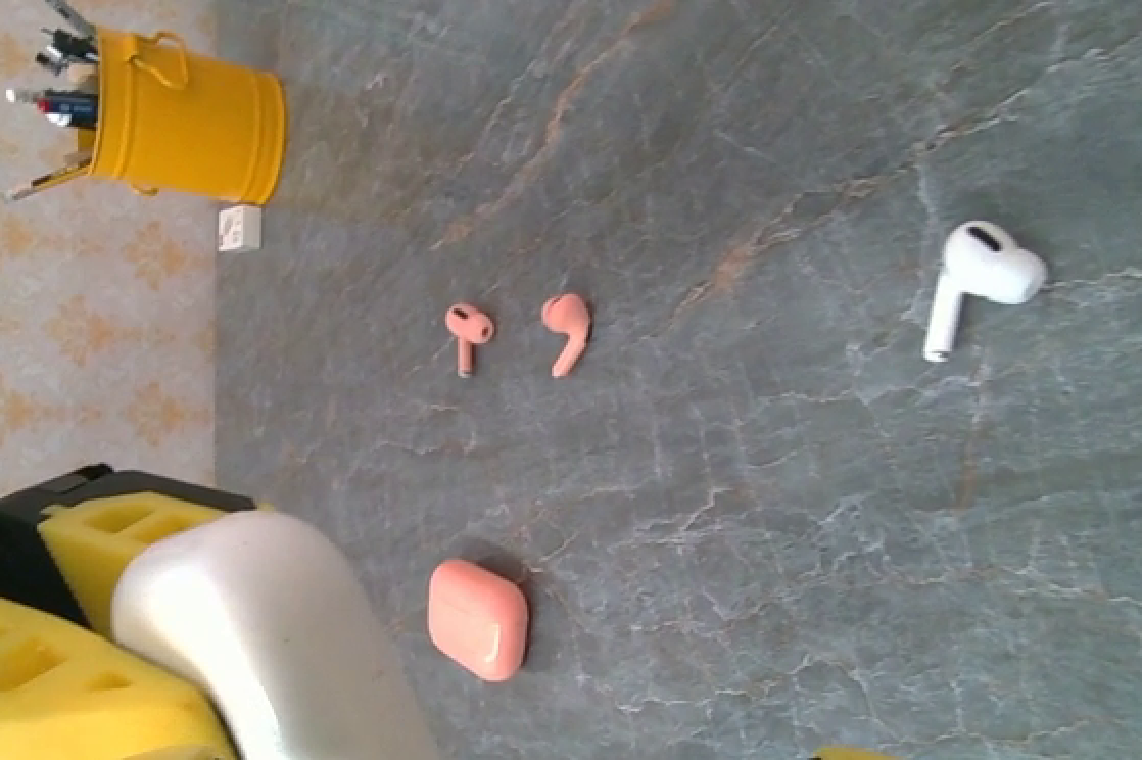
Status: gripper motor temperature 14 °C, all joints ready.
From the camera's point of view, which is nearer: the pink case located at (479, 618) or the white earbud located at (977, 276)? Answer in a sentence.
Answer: Of the pink case located at (479, 618) and the white earbud located at (977, 276), nearest the camera position is the white earbud.
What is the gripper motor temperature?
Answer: 14 °C
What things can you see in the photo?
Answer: Earbuds, a case, a pen holder with pens, a small white block, and a large white rounded object
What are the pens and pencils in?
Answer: The pens and pencils are in the yellow bucket-shaped holder.
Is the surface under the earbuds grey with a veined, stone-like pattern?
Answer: Yes, it is.
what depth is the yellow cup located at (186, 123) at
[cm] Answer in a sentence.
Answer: From where the picture was taken, the yellow cup located at (186, 123) is about 50.6 centimeters away.
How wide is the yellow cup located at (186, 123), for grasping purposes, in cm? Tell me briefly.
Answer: The yellow cup located at (186, 123) is roughly 11.6 centimeters across.
